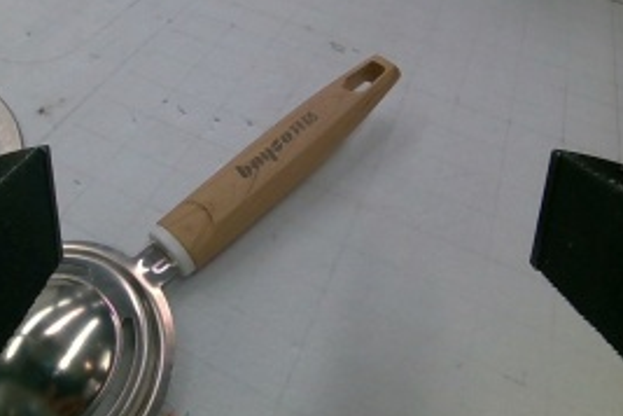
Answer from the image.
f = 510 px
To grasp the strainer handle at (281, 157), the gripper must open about 2.2 cm.
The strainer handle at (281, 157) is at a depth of 18.5 cm.
